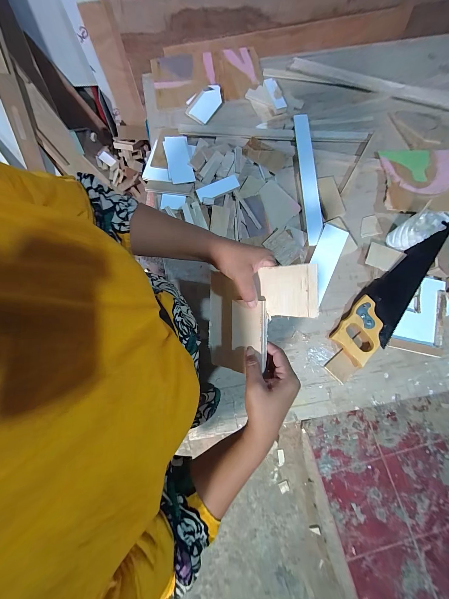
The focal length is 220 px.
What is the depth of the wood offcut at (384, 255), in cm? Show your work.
Opposite edges: (369, 245), (402, 258)
Physical size ≈ 9.3 cm
Size in pixels = √((402 - 369)² + (258 - 245)²) = 35 px
Distance from the camera = focal length × physical size / size in pixels = 220 × 9.3 / 35 = 58.5 cm
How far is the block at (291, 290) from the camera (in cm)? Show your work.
Opposite edges: (258, 290), (317, 290)
Physical size ≈ 8.1 cm
Size in pixels = 317 - 258 = 59 px
Distance from the camera = focal length × physical size / size in pixels = 220 × 8.1 / 59 = 30.2 cm
